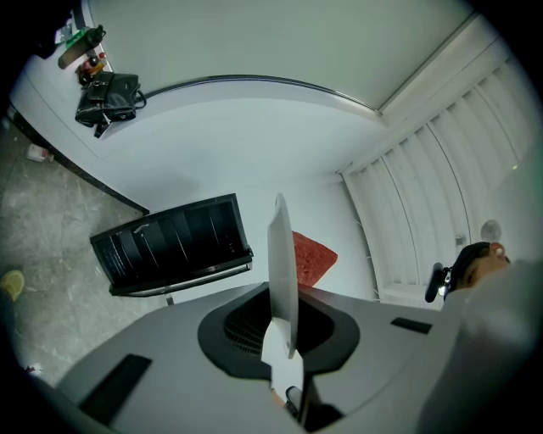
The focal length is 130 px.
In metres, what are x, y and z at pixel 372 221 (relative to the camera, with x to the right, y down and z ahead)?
(1.451, 0.070, 1.607)

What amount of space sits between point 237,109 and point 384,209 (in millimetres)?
1965

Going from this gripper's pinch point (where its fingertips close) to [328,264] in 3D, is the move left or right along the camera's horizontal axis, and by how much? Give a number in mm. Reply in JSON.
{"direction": "right", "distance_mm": 48}

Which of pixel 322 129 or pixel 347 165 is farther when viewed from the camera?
pixel 347 165

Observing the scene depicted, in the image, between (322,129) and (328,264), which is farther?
(322,129)

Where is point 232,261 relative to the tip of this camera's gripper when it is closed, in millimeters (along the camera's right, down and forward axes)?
(-240, 199, 573)

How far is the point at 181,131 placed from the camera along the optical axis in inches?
20.95

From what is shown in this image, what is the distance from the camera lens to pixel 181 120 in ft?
1.561

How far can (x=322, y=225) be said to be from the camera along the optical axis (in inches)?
61.98

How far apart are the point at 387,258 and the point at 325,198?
1307 mm

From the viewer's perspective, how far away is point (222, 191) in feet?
4.209

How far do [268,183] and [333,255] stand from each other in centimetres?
148.2

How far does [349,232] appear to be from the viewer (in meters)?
1.655

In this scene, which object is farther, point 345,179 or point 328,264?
point 345,179

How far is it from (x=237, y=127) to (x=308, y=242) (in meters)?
0.821

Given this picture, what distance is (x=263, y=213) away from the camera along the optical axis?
1432 millimetres

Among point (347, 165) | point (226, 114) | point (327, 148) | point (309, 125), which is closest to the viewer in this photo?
point (226, 114)

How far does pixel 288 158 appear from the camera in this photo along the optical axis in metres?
1.144

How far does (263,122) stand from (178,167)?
26.50 inches

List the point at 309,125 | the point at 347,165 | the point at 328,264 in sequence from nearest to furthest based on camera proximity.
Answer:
the point at 328,264
the point at 309,125
the point at 347,165

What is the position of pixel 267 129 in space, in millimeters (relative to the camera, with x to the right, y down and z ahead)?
(-42, -579, 745)

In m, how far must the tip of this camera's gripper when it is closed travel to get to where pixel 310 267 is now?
0.028

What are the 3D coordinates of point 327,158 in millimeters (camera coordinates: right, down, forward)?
(620, -670, 1336)

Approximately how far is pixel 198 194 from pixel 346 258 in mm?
1956

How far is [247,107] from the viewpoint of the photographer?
0.549 meters

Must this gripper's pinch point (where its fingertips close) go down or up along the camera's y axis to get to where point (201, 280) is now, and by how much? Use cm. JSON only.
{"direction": "down", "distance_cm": 46.1}

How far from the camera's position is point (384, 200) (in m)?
1.390
